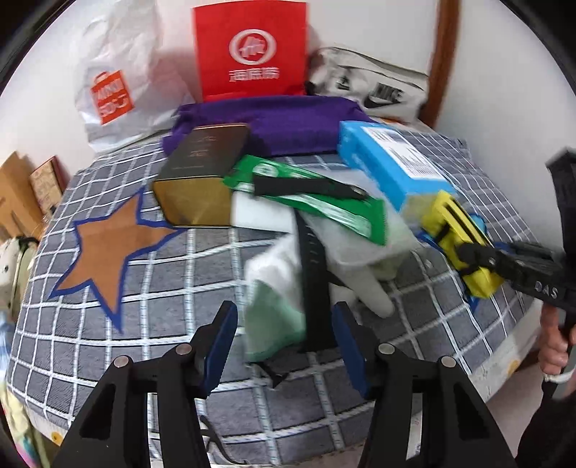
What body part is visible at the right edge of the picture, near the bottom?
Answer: Hand
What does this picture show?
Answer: A black gripper reaches over a cluttered table with a checked cloth, where boxes, packets and bags are piled up and a person's hand is at the right.
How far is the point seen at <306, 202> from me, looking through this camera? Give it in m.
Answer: 0.15 m
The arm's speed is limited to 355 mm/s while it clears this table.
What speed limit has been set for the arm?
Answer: 355 mm/s
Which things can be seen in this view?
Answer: Table, checked tablecloth, boxes, packets, bags, gripper, hand
